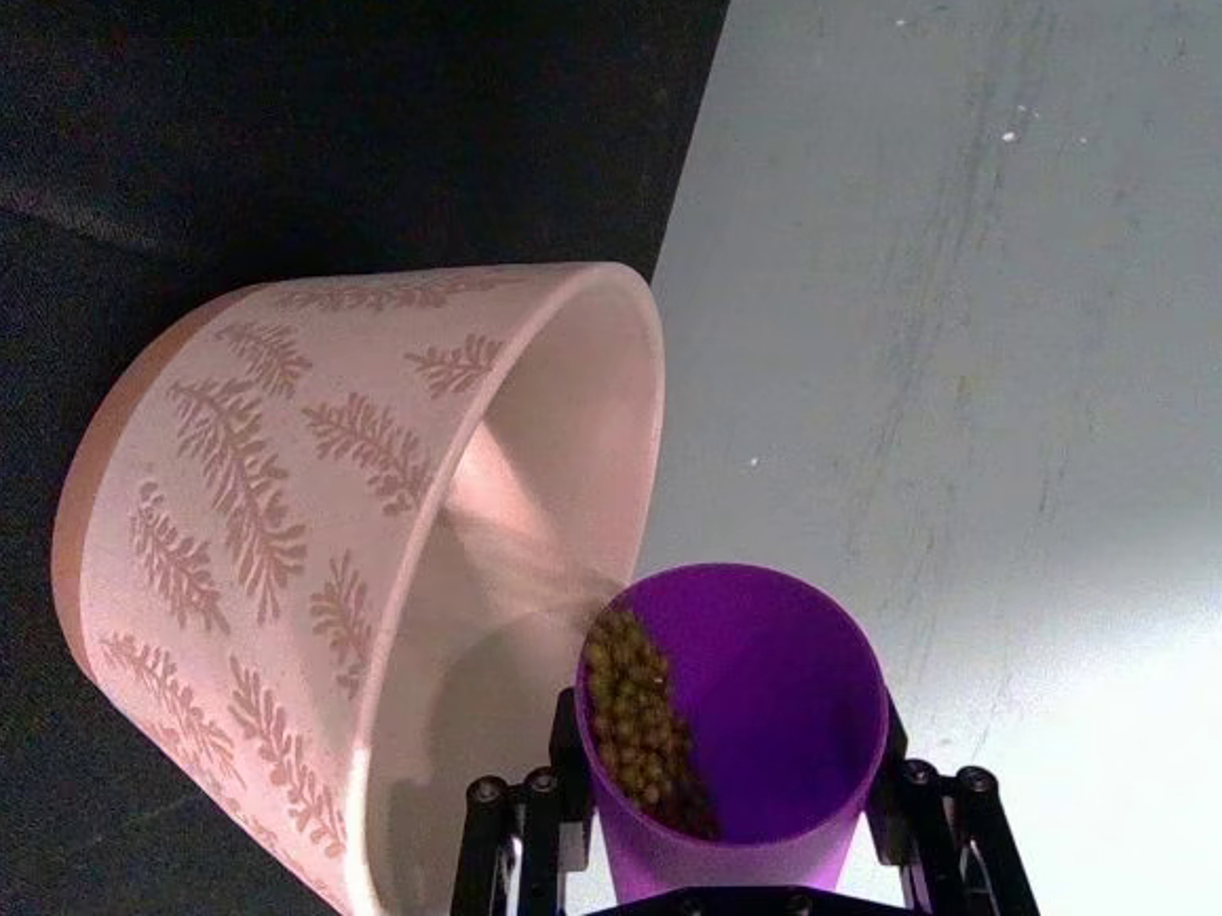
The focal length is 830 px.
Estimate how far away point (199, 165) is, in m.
0.156
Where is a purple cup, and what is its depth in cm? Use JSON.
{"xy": [781, 699], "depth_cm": 16.4}
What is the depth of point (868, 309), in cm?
70.9
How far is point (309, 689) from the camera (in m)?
0.111
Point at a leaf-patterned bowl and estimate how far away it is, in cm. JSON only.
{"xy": [355, 499], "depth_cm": 11.3}
